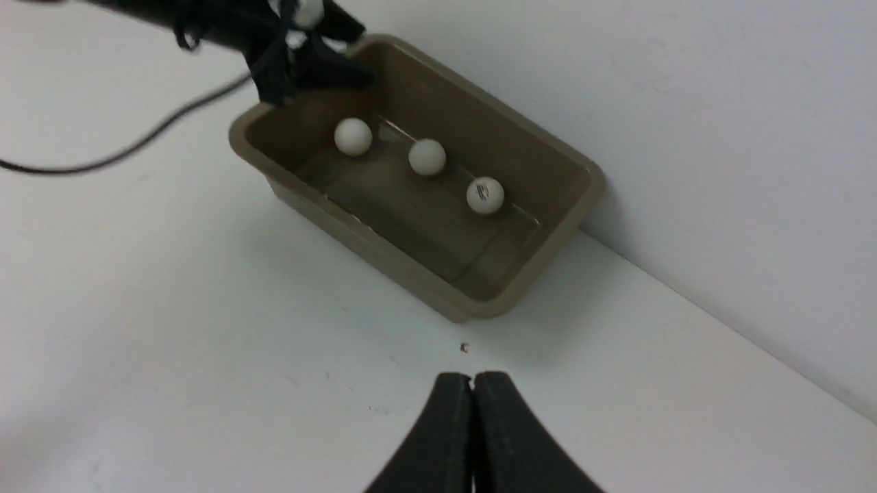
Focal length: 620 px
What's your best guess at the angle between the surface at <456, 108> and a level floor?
approx. 87°

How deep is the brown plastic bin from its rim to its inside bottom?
approx. 0.094 m

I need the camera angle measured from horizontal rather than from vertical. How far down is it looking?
approx. 53°

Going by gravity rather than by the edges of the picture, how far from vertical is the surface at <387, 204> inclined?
approx. 89°

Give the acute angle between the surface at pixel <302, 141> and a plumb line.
approx. 11°

